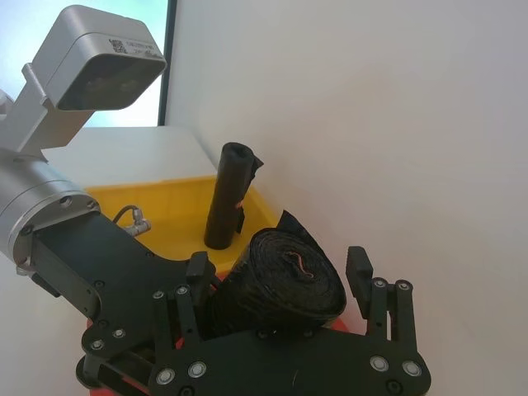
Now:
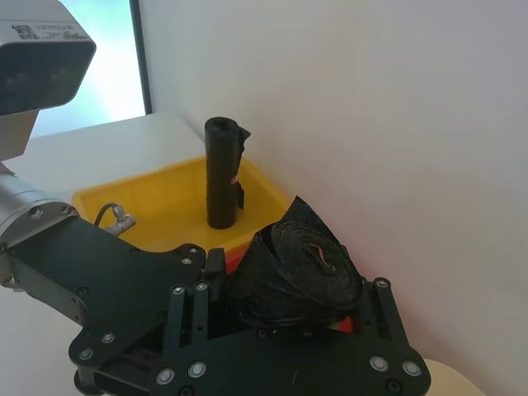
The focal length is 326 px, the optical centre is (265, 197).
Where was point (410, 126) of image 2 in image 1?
[416, 184]
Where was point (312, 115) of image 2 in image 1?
[324, 156]
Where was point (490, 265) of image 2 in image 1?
[474, 327]
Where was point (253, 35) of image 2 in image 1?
[280, 74]
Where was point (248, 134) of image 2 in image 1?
[261, 163]
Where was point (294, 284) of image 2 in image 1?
moved
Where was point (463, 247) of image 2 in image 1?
[450, 306]
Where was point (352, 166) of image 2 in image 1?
[355, 211]
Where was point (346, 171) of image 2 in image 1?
[348, 215]
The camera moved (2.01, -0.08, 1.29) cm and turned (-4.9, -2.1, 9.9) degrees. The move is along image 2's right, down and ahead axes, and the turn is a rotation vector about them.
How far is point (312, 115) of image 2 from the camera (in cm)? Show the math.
In image 1: (324, 156)
Lens distortion: small
Corrected for the turn = (324, 156) rotated by (4.9, 2.1, -9.9) degrees = (327, 116)
Disparity in x = 327 - 312 = 15 px
Pixels from centre = 327 - 265 = 62 px
Depth = (focal length * move right - pixels from centre * move ahead) / disparity = (326 * 2.01 - 62 * 1.29) / 15 = (655.26 - 79.98) / 15 = 575.28 / 15 = 38.4 cm
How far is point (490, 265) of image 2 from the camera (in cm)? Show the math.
In image 1: (474, 327)
Lens distortion: small
Corrected for the turn = (474, 327) rotated by (4.9, 2.1, -9.9) degrees = (503, 260)
Disparity in x = 503 - 490 = 13 px
Pixels from centre = 503 - 265 = 238 px
Depth = (focal length * move right - pixels from centre * move ahead) / disparity = (326 * 2.01 - 238 * 1.29) / 13 = (655.26 - 307.02) / 13 = 348.24 / 13 = 26.8 cm
